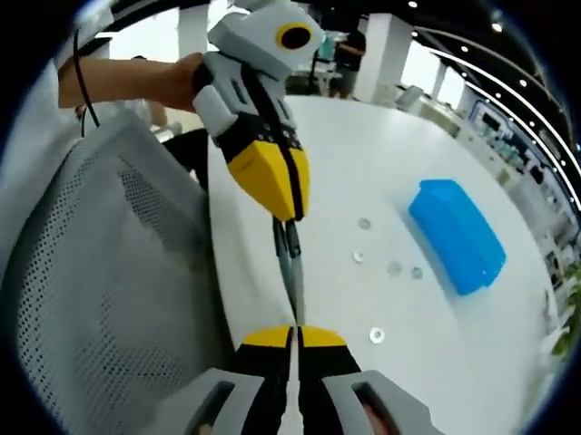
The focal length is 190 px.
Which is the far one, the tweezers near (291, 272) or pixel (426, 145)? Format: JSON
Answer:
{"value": "pixel (426, 145)"}
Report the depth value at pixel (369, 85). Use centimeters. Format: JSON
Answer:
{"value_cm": 277.6}
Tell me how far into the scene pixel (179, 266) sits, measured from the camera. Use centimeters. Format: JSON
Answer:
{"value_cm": 16.8}
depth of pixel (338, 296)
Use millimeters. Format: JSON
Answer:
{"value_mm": 170}
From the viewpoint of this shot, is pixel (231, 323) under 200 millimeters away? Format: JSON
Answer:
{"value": true}
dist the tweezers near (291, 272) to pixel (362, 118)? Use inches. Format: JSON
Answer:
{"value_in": 22.5}
